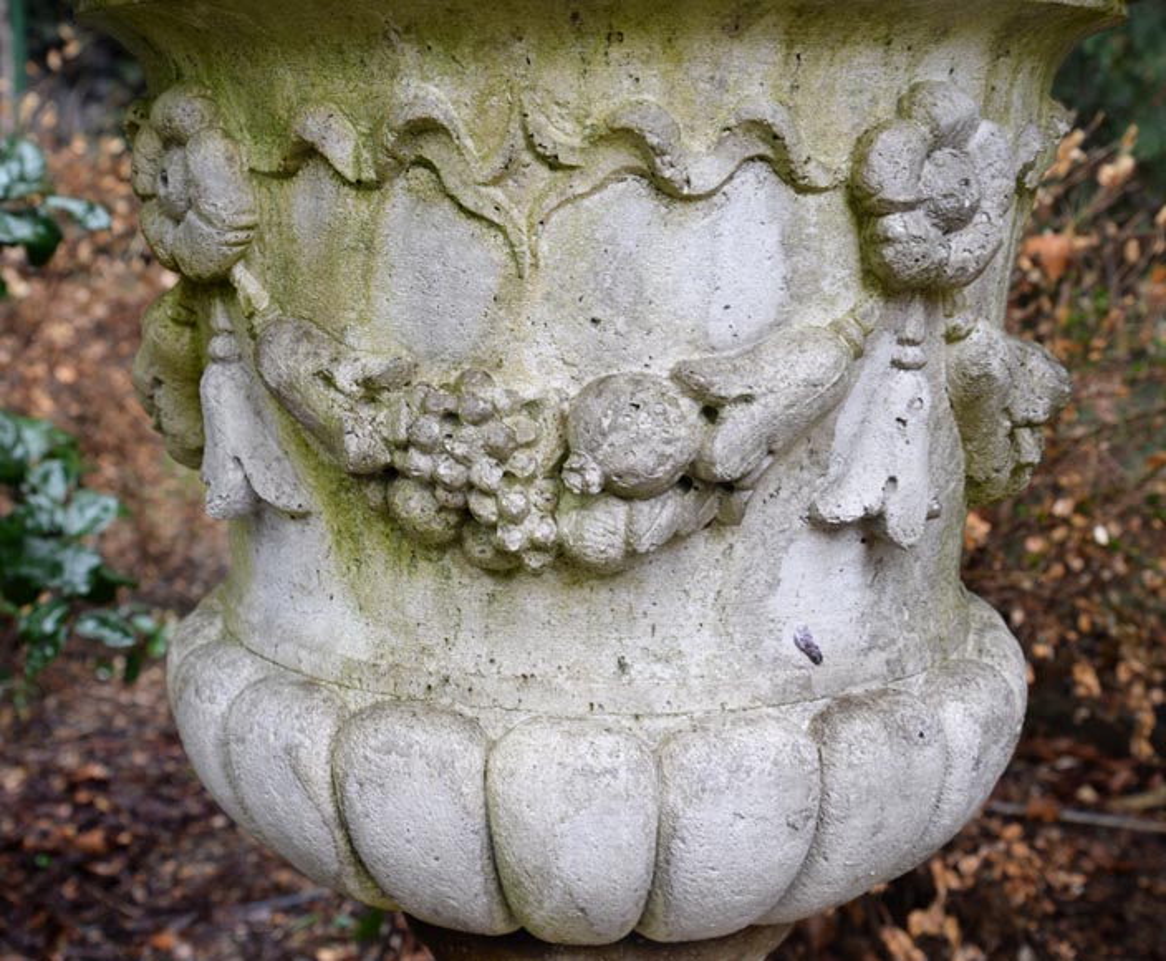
Prompt: Depth to the gadrooned lower bowl, please. Spell it out.
Response: Eight hundred eighty-three millimetres.

Prompt: Depth to the carved rosette flower at pixel (933, 191), please. Spell it out.
Response: Eight hundred eighty-four millimetres.

Prompt: Depth to the carved fruit at pixel (635, 433), please. Spell it out.
Response: Eight hundred fifty-seven millimetres.

